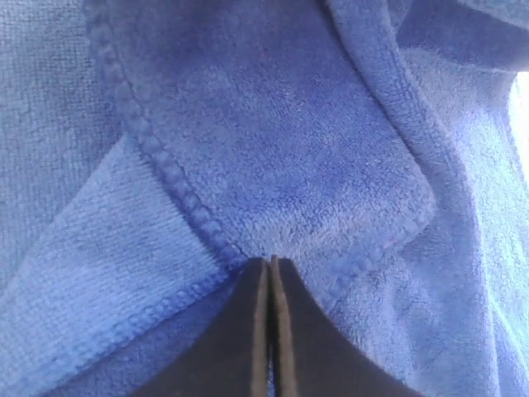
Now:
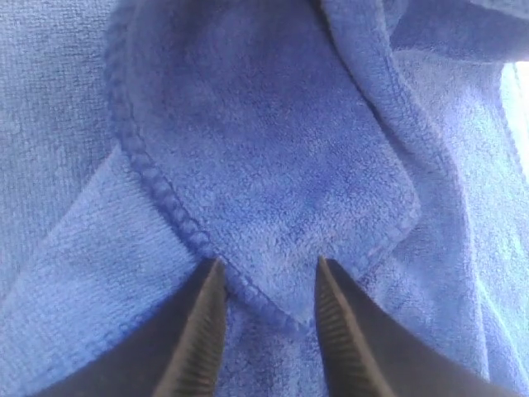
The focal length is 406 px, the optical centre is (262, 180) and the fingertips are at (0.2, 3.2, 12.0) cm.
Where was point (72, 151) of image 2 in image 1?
[82, 134]
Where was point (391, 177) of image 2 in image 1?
[407, 170]
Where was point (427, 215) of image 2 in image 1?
[436, 216]
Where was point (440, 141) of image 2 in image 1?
[448, 139]
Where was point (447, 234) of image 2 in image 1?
[456, 236]
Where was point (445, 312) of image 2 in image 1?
[454, 314]
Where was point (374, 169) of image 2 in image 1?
[389, 163]
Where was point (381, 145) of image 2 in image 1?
[394, 141]
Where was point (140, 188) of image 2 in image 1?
[153, 173]
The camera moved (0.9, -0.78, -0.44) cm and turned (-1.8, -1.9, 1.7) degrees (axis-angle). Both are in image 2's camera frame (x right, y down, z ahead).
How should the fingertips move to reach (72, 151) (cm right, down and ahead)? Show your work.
Same point in image 1: (82, 134)
Lens distortion: small
Without the rotation = (82, 134) rotated by (1.8, 1.9, -1.7) degrees = (96, 127)
Parallax in x = 96 - 72 = 24 px
Pixels from centre = 96 - 262 = -166 px
Depth = (focal length * move right - pixels from centre * move ahead) / parallax = (406 * 0.9 - (-166) * (-0.44)) / 24 = (365.4 - 73.04) / 24 = 292.36 / 24 = 12.2 cm
Right of the camera = (x - centre x) * depth / focal length = (72 - 262) * 12.2 / 406 = -5.7 cm
Down from the camera = (y - centre y) * depth / focal length = (151 - 180) * 12.2 / 406 = -0.9 cm
From the fingertips = (right, down, depth) - fingertips = (-5.7, -0.9, 12.2) - (0.2, 3.2, 12.0) = (-5.9, -4.1, 0.2) cm
Would closing now pinch that exact spot? no
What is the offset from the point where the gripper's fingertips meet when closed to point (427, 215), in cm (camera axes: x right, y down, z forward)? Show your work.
Same point in image 1: (436, 216)
Lens distortion: small
Without the rotation = (436, 216) rotated by (1.8, 1.9, -1.7) degrees = (453, 198)
Parallax in x = 453 - 427 = 26 px
Pixels from centre = 453 - 262 = 191 px
Depth = (focal length * move right - pixels from centre * move ahead) / parallax = (406 * 0.9 - 191 * (-0.44)) / 26 = (365.4 - (-84.04)) / 26 = 449.44 / 26 = 17.3 cm
Right of the camera = (x - centre x) * depth / focal length = (427 - 262) * 17.3 / 406 = 7.0 cm
Down from the camera = (y - centre y) * depth / focal length = (215 - 180) * 17.3 / 406 = 1.5 cm
From the fingertips = (right, down, depth) - fingertips = (7.0, 1.5, 17.3) - (0.2, 3.2, 12.0) = (6.8, -1.7, 5.3) cm
Would closing now pinch that exact spot? no
